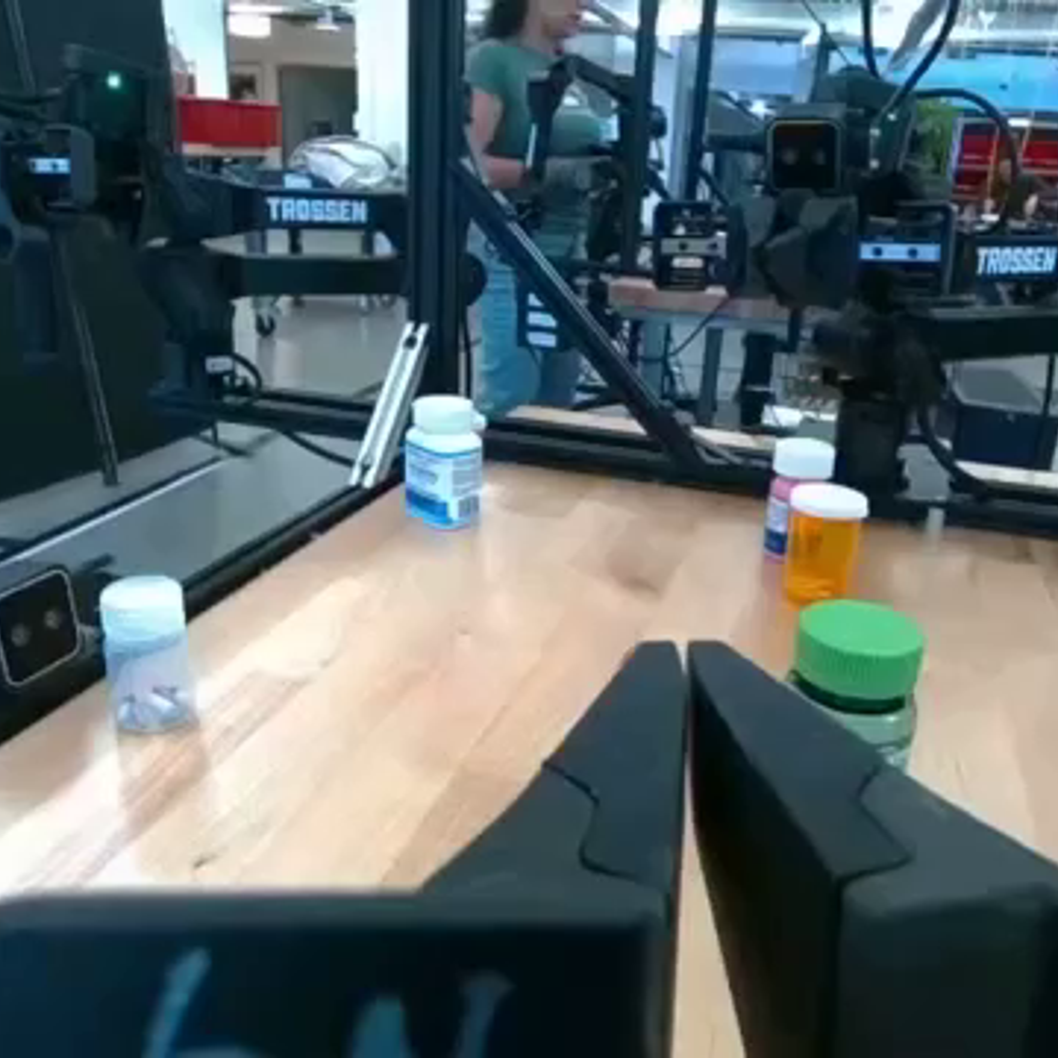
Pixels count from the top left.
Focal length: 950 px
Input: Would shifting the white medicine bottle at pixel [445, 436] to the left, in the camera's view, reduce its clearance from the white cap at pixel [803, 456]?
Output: no
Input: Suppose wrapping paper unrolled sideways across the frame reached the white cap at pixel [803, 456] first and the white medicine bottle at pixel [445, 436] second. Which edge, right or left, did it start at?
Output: right
